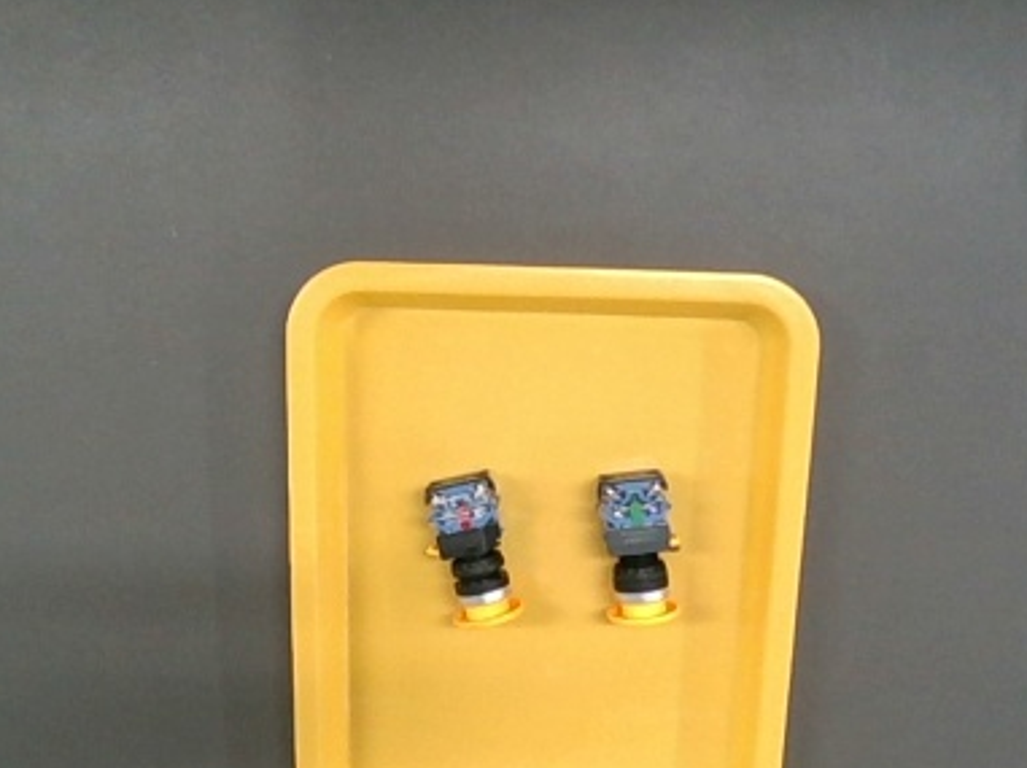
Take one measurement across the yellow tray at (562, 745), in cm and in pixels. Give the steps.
True size ≈ 26.2 cm
Edge pixels: (292, 564), (796, 580)
Apparent size = sqrt((796 - 292)^2 + (580 - 564)^2) = 504 px
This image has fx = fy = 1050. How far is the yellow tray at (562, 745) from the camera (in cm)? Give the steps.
Distance from the camera = focal length * true size / apparent size = 1050 * 26.2 / 504 = 54.6 cm
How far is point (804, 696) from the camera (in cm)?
58.2
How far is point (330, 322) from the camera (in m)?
0.524
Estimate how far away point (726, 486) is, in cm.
55.6
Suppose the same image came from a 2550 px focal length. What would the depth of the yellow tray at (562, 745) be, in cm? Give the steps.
Distance from the camera = focal length * true size / apparent size = 2550 * 26.2 / 504 = 132.6 cm
